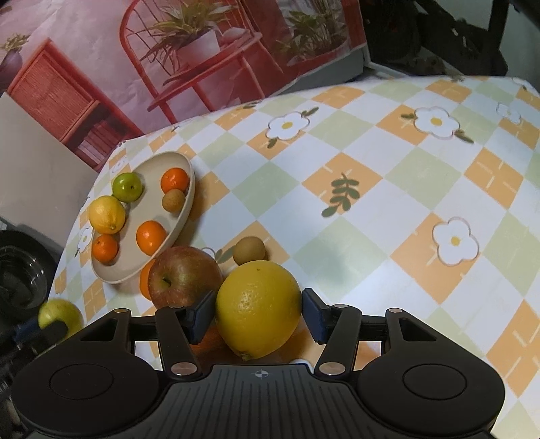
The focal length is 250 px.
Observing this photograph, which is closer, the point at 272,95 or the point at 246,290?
the point at 246,290

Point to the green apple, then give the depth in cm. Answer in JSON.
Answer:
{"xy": [59, 315], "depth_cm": 15.8}

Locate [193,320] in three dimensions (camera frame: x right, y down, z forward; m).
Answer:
(-0.028, 0.037, 0.103)

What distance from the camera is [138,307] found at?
10.15 inches

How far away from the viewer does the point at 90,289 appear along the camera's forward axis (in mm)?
316

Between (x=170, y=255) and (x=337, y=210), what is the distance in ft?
0.47

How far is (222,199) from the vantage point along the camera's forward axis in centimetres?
27.7

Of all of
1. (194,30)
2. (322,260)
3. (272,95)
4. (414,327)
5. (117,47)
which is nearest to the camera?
(414,327)

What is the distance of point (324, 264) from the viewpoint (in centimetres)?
19.4

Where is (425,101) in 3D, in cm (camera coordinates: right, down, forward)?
(20.2, -16.1, 22.2)

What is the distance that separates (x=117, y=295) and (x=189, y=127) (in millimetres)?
300

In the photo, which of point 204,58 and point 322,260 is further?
point 204,58

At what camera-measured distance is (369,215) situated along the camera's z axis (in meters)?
0.20

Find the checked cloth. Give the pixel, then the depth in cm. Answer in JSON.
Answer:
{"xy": [371, 189], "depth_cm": 20.5}

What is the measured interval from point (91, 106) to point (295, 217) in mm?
743

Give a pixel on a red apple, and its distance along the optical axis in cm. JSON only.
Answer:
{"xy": [183, 275], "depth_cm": 17.8}

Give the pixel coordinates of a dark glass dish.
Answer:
(16, 280)

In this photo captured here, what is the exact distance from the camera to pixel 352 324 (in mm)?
81

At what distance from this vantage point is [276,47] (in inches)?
28.61

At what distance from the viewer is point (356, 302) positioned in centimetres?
16.9

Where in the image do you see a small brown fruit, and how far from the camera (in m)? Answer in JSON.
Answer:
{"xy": [249, 249], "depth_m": 0.205}

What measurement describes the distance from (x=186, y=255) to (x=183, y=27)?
760mm

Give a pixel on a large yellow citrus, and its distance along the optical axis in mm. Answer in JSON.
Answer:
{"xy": [258, 308], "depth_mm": 124}
